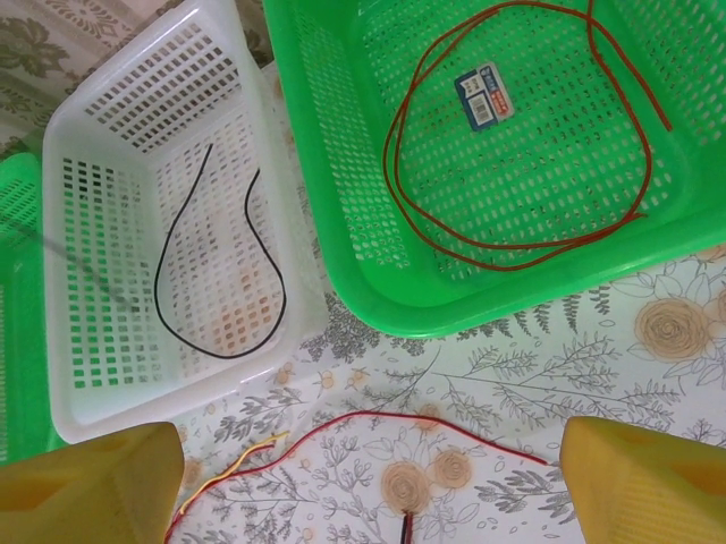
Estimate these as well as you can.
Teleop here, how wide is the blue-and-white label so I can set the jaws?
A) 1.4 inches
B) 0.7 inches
A
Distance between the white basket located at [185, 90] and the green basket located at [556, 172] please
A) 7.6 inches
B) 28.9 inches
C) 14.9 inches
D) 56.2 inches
C
